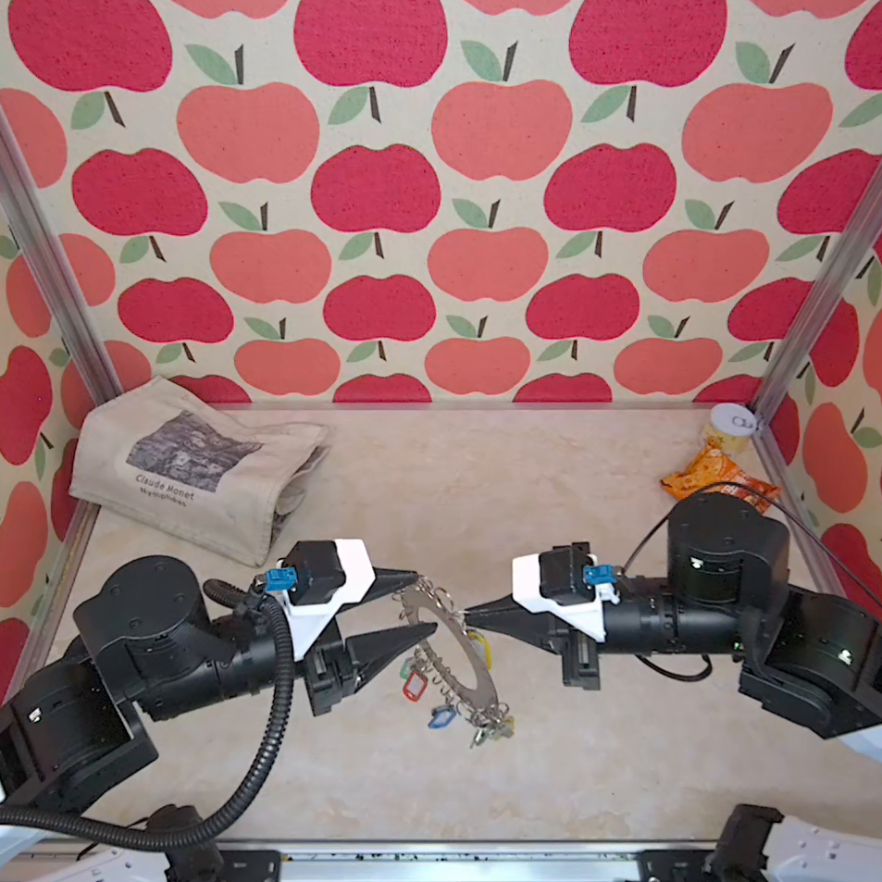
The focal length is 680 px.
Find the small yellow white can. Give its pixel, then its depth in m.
(730, 422), 1.137 m
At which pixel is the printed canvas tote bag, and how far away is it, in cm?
(163, 457), 106.1 cm
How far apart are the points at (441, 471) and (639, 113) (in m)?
0.592
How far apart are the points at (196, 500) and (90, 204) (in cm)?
45.9
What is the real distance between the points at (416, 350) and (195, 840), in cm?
81.4
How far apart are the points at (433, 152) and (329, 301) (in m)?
0.286
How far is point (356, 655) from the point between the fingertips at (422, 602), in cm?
8.1
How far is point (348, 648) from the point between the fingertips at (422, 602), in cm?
8.3
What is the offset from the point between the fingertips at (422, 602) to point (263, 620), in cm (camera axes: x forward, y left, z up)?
-4.9, 11.1, -0.3
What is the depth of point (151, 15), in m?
0.817
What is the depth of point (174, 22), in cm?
82.4
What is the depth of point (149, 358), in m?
1.212
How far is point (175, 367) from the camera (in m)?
1.199
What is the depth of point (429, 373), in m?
1.238
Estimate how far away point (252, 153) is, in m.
0.943
